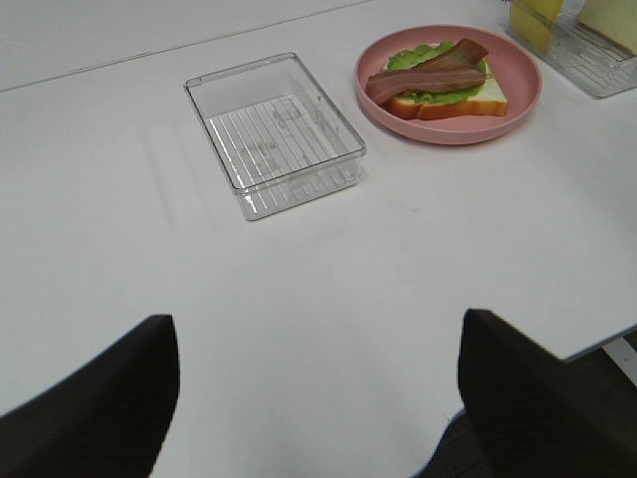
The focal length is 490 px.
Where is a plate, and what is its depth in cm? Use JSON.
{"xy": [516, 72], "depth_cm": 58.5}
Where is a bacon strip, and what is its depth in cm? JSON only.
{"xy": [385, 85], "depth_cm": 55.5}
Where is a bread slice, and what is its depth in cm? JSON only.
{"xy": [490, 102], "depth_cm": 54.3}
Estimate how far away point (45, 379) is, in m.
0.377
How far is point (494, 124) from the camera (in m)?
0.545
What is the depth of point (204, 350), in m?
0.388
